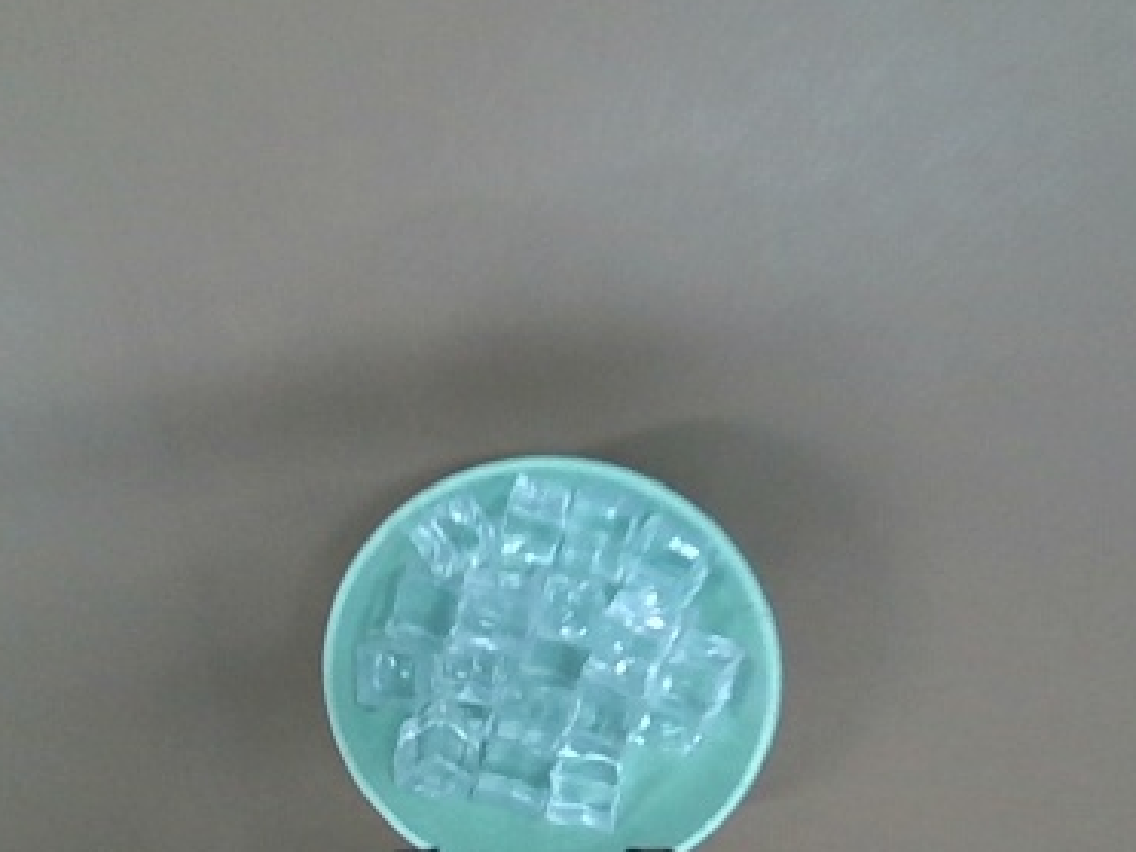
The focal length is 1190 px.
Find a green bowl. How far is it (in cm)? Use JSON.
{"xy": [685, 798], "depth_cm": 36.5}
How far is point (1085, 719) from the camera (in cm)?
40.3
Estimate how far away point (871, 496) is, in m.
0.390
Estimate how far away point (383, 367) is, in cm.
38.8
